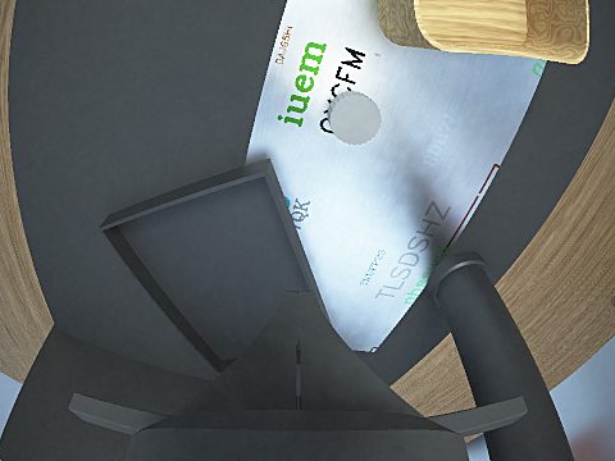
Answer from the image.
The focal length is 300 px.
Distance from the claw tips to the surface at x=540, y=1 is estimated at 31.6 cm.
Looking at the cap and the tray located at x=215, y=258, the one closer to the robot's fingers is the cap.
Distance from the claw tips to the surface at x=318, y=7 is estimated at 22.4 cm.
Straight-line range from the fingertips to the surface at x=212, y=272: 27.7 cm.
